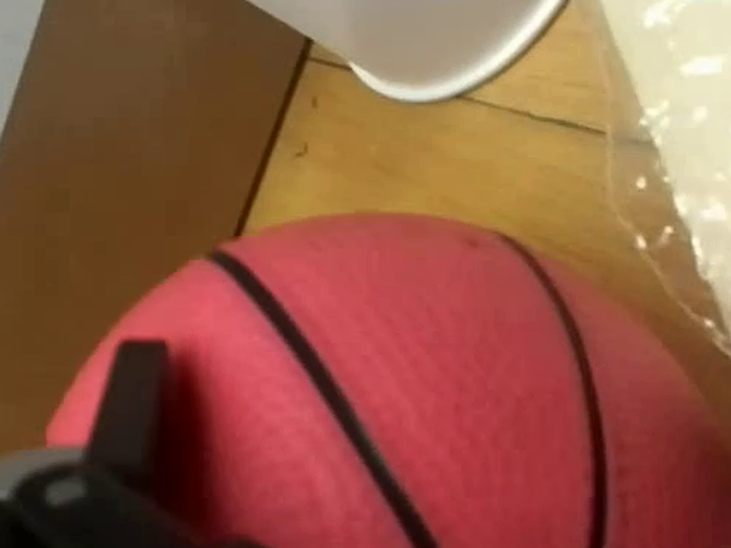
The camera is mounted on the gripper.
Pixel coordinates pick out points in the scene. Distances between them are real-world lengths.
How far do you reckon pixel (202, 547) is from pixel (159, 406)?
About 40 mm.
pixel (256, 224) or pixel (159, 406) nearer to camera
Pixel (159, 406) sits closer.
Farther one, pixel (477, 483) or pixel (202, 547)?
Pixel (477, 483) is the farther one.
